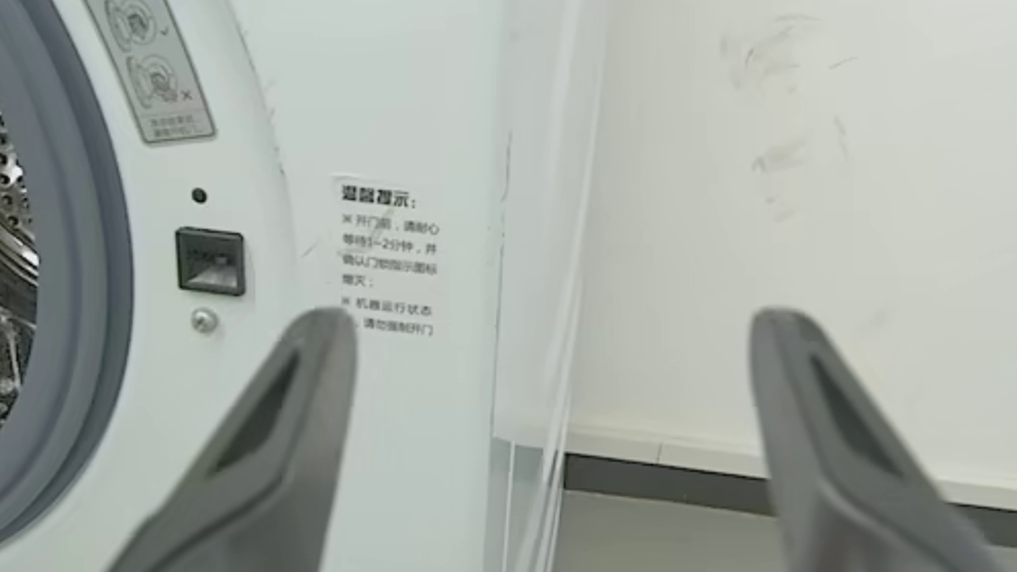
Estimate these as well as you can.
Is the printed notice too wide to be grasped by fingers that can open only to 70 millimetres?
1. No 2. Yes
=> 1.
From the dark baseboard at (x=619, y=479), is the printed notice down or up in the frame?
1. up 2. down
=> 1.
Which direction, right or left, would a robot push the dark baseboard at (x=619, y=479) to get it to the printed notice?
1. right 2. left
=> 2.
